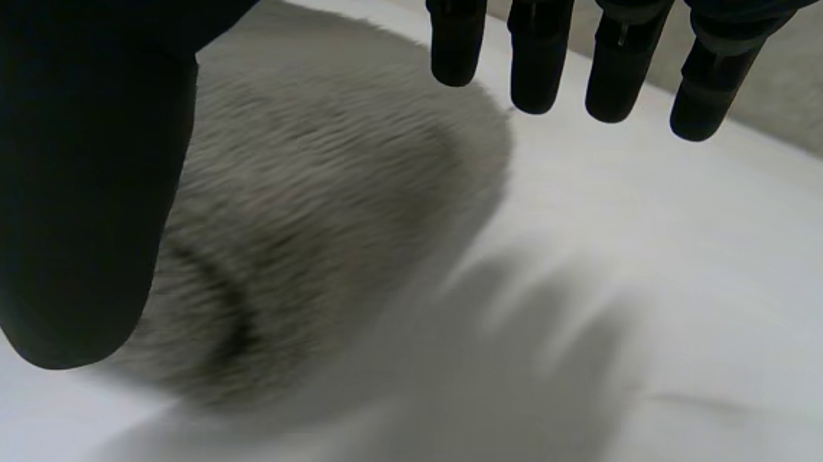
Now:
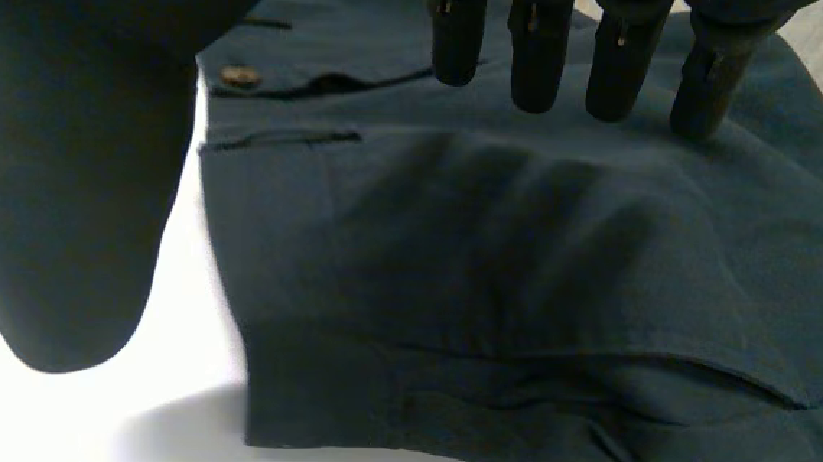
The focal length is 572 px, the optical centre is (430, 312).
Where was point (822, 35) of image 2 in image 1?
out of view
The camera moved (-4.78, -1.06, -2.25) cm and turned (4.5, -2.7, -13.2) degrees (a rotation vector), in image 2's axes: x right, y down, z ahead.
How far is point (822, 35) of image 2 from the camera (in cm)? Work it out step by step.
Same point in image 1: out of view, so can't triangulate
Depth by eye ≈ 58.4 cm
